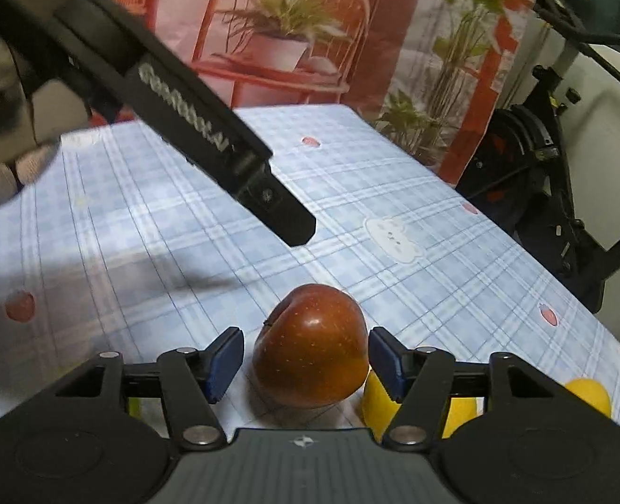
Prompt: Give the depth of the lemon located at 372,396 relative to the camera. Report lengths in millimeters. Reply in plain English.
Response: Relative to the camera, the lemon located at 372,396 sits at a depth of 156 millimeters.

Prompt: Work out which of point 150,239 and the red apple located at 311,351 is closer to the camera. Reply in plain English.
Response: Looking at point 150,239 and the red apple located at 311,351, what sits nearer the lens is the red apple located at 311,351.

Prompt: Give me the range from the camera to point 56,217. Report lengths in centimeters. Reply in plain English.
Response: The z-distance from the camera to point 56,217 is 23.4 centimeters.

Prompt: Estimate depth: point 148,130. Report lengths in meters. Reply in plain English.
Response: The z-distance from the camera to point 148,130 is 0.368 meters.

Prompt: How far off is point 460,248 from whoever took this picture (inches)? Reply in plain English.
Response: The z-distance from the camera to point 460,248 is 13.2 inches.

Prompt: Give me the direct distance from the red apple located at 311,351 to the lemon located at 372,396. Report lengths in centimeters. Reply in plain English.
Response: distance from the red apple located at 311,351 to the lemon located at 372,396 is roughly 4.6 centimeters

